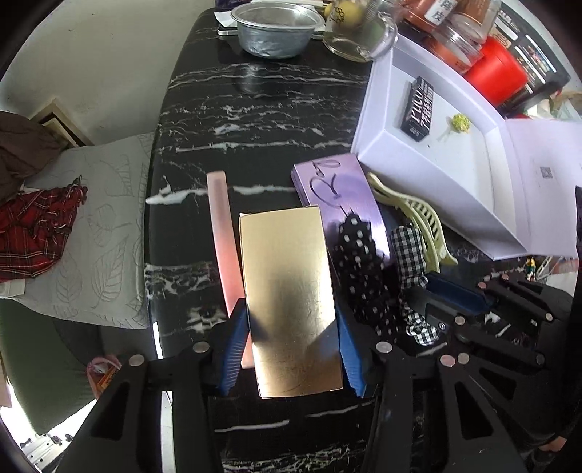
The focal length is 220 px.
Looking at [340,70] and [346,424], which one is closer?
[346,424]

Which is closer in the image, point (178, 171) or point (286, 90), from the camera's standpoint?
point (178, 171)

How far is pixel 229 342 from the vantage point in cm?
7.9

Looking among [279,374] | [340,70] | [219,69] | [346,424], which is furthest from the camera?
[340,70]

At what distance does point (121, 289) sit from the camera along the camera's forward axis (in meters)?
0.376

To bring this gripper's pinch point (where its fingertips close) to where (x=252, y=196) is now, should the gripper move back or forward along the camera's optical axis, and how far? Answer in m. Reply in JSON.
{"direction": "forward", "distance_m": 0.027}

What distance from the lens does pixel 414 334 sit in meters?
0.140

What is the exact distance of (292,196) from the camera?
0.162 m

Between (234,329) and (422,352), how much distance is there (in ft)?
0.570

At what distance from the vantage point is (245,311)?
0.322ft

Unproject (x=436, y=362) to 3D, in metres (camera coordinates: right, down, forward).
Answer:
(0.055, 0.044, 0.062)

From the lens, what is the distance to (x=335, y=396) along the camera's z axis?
14.4 centimetres

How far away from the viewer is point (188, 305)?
139 mm

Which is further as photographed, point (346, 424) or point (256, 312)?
point (346, 424)

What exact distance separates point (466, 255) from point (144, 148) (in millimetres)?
653

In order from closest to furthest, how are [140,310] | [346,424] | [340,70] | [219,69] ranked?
[346,424]
[219,69]
[340,70]
[140,310]

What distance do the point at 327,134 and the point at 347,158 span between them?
0.131 ft

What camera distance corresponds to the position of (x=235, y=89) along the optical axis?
0.170 m

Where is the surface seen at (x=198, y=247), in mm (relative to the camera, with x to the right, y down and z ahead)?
(-64, 1, 146)

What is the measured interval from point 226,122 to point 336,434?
283 millimetres

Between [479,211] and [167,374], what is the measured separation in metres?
0.230

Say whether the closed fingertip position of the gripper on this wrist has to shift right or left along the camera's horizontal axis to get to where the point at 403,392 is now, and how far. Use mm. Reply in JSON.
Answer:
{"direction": "right", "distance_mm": 35}

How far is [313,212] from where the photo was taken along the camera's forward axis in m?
0.111

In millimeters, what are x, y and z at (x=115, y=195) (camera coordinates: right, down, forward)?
(-412, -118, 398)

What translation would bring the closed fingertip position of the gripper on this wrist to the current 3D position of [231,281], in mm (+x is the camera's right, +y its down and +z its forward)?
(-37, -12, 6)

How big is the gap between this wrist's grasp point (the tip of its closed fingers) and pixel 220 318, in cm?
5.1

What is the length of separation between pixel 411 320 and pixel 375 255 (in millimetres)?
61
